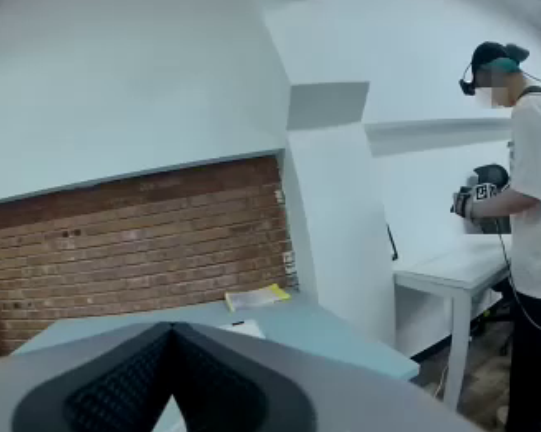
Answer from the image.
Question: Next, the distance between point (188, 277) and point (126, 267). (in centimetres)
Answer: That's roughly 31.2 centimetres.

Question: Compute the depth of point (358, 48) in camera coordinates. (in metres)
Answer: Its depth is about 1.090 metres.

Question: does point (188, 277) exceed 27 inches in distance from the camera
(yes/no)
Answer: yes

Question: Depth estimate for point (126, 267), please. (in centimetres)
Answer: The camera is 103.6 centimetres from point (126, 267).

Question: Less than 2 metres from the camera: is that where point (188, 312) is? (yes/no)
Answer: yes

